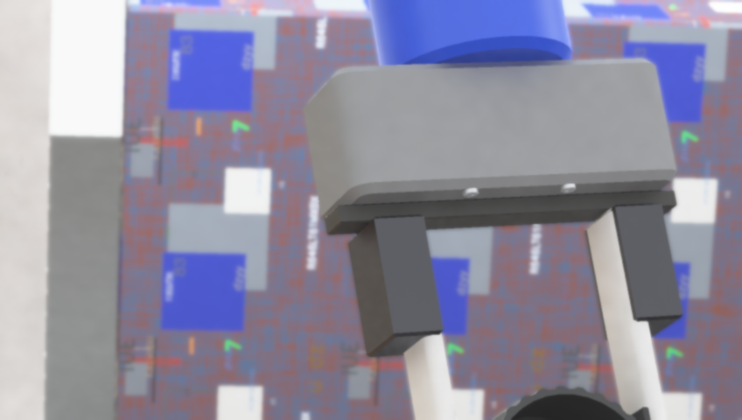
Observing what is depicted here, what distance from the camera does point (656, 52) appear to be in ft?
12.11

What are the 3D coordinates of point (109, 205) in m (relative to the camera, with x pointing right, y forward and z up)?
(-0.448, 5.326, 0.008)

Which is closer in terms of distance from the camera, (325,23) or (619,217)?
(619,217)

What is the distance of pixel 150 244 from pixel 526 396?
2.75 m

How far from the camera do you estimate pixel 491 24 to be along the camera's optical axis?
38.49 inches

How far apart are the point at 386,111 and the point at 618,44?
8.979 feet

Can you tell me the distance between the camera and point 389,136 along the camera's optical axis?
0.96m

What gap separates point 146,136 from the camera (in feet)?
12.00

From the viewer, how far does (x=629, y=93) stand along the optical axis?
1001 mm

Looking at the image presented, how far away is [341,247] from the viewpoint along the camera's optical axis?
3.71 m

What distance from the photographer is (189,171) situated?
3673mm

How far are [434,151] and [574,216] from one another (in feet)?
0.19

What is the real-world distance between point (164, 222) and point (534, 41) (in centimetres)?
271.9

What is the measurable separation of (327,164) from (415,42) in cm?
4.8

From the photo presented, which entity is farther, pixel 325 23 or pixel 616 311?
pixel 325 23

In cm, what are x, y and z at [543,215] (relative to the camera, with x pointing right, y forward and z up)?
(5.5, 99.3, -0.2)

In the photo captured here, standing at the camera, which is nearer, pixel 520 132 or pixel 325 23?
pixel 520 132

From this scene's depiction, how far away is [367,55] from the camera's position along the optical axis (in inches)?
144.06

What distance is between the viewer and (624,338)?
0.99 meters

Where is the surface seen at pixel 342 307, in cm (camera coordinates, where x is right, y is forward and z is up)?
(-3.4, 373.0, -11.7)

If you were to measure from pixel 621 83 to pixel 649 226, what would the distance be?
47 millimetres
